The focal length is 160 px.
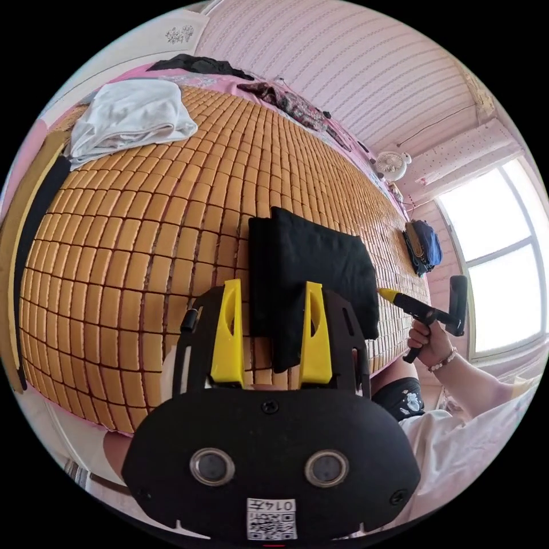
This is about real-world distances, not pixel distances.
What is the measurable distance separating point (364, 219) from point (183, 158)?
48.2cm

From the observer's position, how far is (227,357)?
0.217ft

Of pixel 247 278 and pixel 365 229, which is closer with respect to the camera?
pixel 247 278

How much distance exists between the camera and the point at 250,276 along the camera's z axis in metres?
0.177

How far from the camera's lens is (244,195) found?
0.690 ft

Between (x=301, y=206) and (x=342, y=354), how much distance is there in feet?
0.867

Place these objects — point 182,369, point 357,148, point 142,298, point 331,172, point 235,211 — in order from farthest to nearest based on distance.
point 357,148, point 331,172, point 235,211, point 142,298, point 182,369

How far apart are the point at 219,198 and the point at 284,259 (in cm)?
11.7

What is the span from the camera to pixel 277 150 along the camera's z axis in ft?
0.938

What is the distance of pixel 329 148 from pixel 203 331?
707 millimetres

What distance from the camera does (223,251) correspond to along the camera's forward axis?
172mm

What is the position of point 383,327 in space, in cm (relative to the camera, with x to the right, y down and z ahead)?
(25.8, 11.8, 33.0)

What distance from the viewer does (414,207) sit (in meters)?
1.245

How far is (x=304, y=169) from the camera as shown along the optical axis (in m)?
0.320

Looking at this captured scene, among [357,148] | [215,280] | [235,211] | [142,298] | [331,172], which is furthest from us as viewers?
[357,148]

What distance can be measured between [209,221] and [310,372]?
0.179 metres

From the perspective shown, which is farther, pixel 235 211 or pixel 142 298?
pixel 235 211

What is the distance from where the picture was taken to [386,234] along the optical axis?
0.523 m

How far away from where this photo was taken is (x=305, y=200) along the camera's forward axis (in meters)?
0.283

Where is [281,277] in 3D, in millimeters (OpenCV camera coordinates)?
(4, -2, 167)

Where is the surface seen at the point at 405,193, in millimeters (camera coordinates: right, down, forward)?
(1399, -938, 1260)

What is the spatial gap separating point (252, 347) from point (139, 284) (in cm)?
13.1

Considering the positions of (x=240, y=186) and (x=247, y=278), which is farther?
(x=240, y=186)
